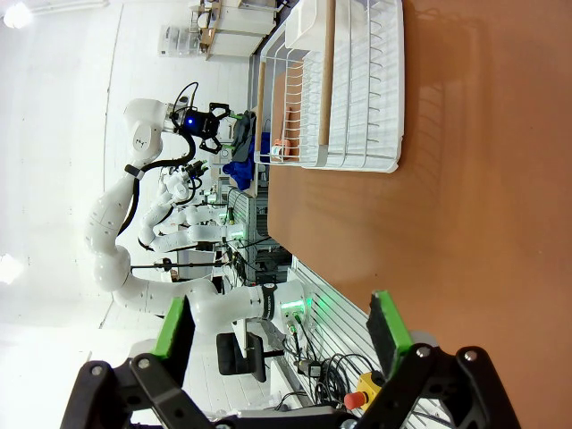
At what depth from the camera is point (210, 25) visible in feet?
10.366

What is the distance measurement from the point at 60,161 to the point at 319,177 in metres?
3.760

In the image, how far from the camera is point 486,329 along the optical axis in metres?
0.330

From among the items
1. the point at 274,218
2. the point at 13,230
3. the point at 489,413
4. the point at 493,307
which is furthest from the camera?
the point at 13,230

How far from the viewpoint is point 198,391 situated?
260.1 cm

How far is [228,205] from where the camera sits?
9.140 ft

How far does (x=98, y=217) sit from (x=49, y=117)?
11.726 ft

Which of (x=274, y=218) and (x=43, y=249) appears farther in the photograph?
(x=43, y=249)

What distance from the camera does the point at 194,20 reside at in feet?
10.762

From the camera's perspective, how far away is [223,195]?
9.878 feet

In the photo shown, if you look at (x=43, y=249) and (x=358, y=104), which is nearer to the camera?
(x=358, y=104)

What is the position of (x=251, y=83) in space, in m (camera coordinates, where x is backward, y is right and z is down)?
(-3.924, -0.454, -1.778)

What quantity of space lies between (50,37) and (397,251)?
15.235 ft

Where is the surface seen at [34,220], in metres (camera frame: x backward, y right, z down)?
(-3.195, -3.171, -0.007)

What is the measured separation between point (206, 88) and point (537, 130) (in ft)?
13.227

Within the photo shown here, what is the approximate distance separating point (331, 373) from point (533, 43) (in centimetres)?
92.5

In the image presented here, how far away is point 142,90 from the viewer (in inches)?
136.18

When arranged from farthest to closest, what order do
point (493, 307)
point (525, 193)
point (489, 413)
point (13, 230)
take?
point (13, 230), point (493, 307), point (525, 193), point (489, 413)

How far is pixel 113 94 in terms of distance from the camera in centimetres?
333.0

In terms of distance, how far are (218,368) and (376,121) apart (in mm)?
2984

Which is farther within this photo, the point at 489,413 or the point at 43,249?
the point at 43,249

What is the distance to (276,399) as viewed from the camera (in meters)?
1.286

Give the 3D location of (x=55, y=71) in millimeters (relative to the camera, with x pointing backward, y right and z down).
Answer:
(-2982, -2869, -1851)
